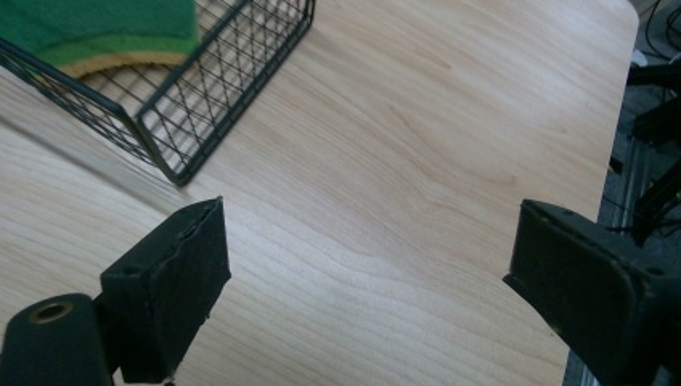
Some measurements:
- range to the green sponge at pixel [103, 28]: 188 mm
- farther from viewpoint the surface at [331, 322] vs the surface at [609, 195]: The surface at [609, 195]
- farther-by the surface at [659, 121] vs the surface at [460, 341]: 820 mm
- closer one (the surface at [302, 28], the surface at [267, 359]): The surface at [267, 359]
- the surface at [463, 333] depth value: 194 mm
